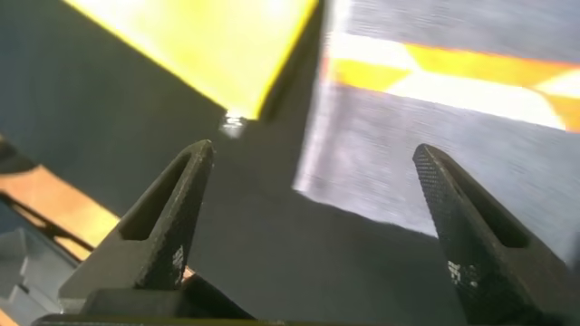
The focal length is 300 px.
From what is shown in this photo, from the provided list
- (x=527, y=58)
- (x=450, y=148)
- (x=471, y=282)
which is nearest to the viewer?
(x=471, y=282)

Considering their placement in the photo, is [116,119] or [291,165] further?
[116,119]

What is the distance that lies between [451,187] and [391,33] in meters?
0.084

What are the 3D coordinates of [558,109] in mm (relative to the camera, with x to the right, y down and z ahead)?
(125, -26, 135)

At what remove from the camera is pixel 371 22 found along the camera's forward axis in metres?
0.144

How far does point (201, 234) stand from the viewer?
245 millimetres

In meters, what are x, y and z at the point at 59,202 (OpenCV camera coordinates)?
(-0.227, 0.036, 0.289)

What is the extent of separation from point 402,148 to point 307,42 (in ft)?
0.265

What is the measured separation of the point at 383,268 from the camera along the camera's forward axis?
7.93 inches

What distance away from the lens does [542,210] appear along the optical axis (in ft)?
0.497

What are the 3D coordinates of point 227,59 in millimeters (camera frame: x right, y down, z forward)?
(-38, -66, 182)

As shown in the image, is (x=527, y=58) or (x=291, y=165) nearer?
(x=527, y=58)

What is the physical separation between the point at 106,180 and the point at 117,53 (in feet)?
0.366

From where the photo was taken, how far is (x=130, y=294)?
0.208 ft

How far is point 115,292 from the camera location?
0.064m

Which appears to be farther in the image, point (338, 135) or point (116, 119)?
point (116, 119)

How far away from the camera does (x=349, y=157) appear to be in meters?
0.174

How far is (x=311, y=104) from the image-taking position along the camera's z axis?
17.8 cm

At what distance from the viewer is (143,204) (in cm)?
9.0

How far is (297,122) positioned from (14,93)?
261mm

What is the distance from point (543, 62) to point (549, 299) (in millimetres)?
114

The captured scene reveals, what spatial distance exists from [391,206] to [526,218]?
0.069m

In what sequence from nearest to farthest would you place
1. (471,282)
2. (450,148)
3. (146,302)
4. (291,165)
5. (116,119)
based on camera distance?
(146,302) → (471,282) → (450,148) → (291,165) → (116,119)
